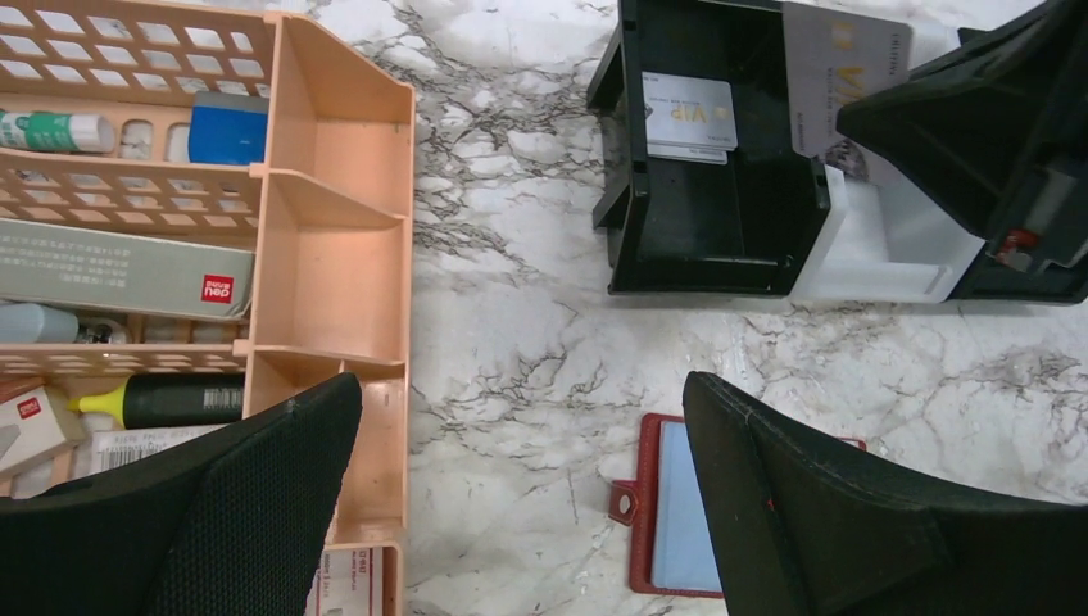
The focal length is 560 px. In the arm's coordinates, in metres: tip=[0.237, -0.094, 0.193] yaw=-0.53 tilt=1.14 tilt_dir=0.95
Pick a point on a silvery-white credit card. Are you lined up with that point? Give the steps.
Silvery-white credit card: pixel (689, 103)
Where the gripper would land if it went straight down: (473, 425)
Gap right in the picture ≈ 0.146 m
Gap up in the picture ≈ 0.226 m
Picture right, in the arm's axes = (cos(yaw), sin(yaw)) = (cos(-0.53), sin(-0.53)) = (0.863, -0.506)
Picture up, in the arm's axes = (-sin(yaw), cos(yaw)) = (0.506, 0.863)
Move = gap right × picture right + gap up × picture up = 0.146 × (0.863, -0.506) + 0.226 × (0.506, 0.863) = (0.240, 0.121) m
Goal = tip + move = (0.237, -0.094) + (0.240, 0.121) = (0.477, 0.027) m
Length of the move = √(0.240² + 0.121²) = 0.269 m
Lined up (within 0.02 m)? 0.269 ≥ 0.02, so no
